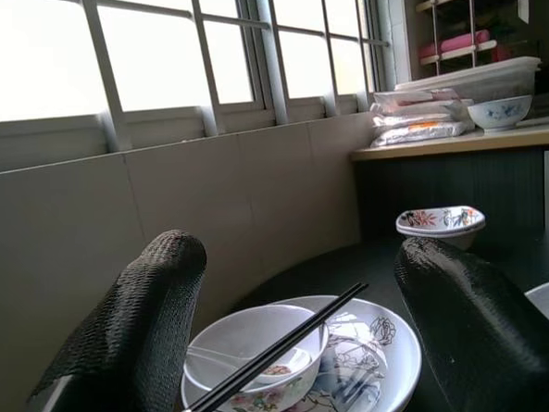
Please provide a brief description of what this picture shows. Two black gripper fingers extend toward bowls, a plate and a pair of chopsticks on a dark table, with a barred window and a cluttered counter in the background.
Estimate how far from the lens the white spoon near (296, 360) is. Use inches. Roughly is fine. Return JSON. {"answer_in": 14}
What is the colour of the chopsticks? The chopsticks are black.
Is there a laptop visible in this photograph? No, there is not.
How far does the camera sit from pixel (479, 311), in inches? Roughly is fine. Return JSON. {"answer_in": 3}
